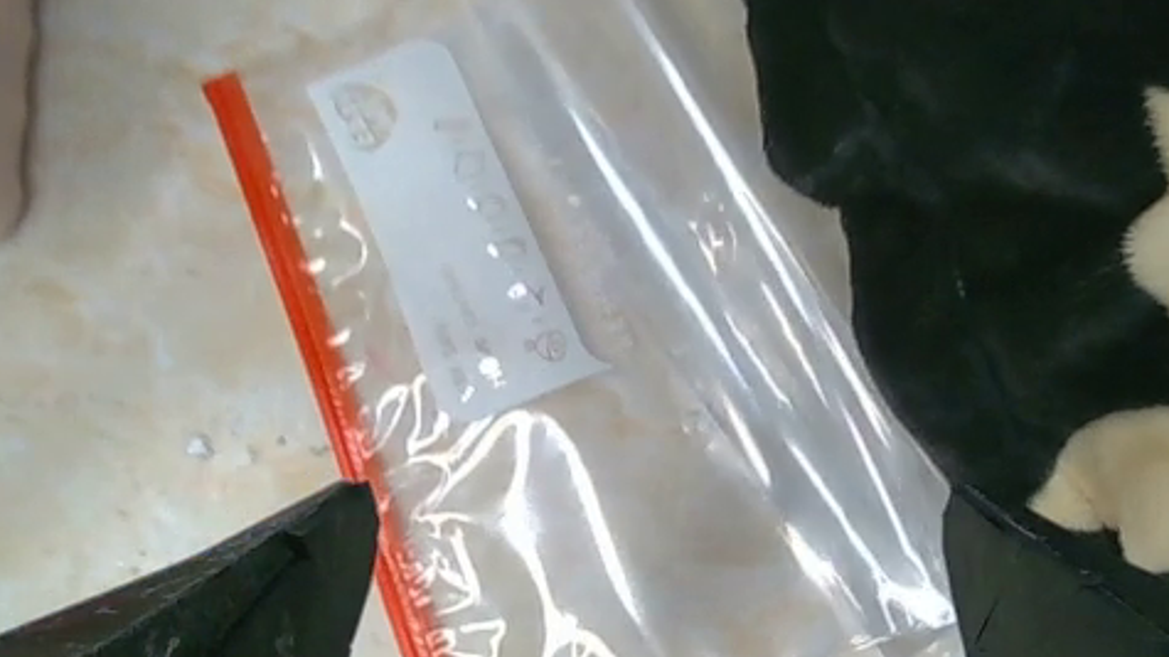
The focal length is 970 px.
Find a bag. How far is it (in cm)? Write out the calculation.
Pixel: (653, 495)
Opposite edges: (331, 429), (795, 246)
Size in the image = √((795 − 331)² + (429 − 246)²) = 499 px
Real size ≈ 16.8 cm
Distance from the camera = focal length × real size ÷ size in the image = 970 × 16.8 ÷ 499 = 32.7 cm
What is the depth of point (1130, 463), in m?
0.211
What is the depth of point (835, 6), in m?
0.248
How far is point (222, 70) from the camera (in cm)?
34.7
